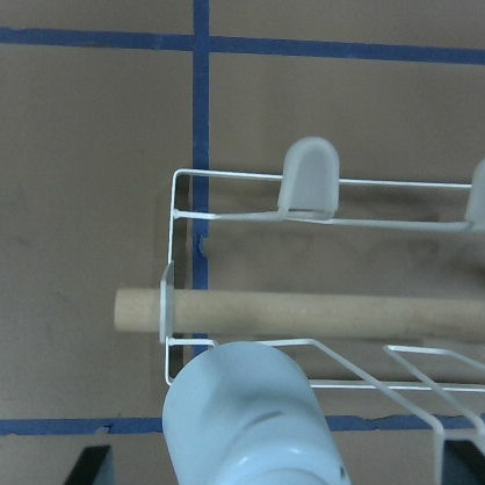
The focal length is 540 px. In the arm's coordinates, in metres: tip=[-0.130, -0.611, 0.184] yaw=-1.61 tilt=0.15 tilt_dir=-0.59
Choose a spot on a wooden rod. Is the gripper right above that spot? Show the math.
Wooden rod: pixel (227, 312)
Going straight down, the gripper lands at: (263, 432)
Gap right in the image ≈ -0.013 m
Gap up in the image ≈ 0.044 m
Image right, in the arm's axes = (cos(yaw), sin(yaw)) = (cos(-1.61), sin(-1.61)) = (-0.039, -0.999)
Image up, in the arm's axes = (-sin(yaw), cos(yaw)) = (0.999, -0.039)
Move = gap right × image right + gap up × image up = -0.013 × (-0.039, -0.999) + 0.044 × (0.999, -0.039) = (0.044, 0.011) m
Target = tip + move = (-0.130, -0.611) + (0.044, 0.011) = (-0.086, -0.600) m
Distance to move = √(0.044² + 0.011²) = 0.045 m
Lined up (within 0.02 m)? 0.045 ≥ 0.02, so no
